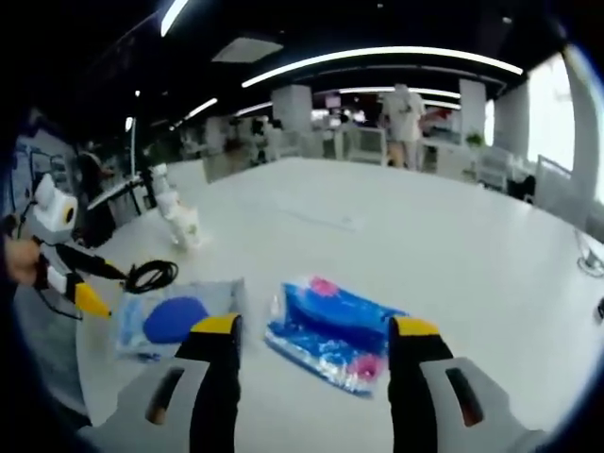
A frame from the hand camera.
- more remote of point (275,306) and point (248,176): point (248,176)
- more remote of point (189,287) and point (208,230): point (208,230)
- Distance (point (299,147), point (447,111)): 3.63 m
